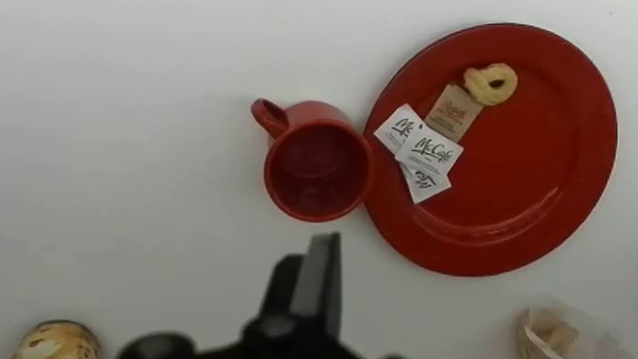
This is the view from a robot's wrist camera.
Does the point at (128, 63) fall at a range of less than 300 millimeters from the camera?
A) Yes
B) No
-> B
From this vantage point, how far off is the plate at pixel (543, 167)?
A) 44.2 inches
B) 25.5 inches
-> B
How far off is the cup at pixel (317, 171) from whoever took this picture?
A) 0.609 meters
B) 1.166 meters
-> A
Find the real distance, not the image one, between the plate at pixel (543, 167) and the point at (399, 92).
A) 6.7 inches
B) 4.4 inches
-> A
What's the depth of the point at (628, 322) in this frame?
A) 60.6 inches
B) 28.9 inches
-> B
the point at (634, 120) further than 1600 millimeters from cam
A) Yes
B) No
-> B
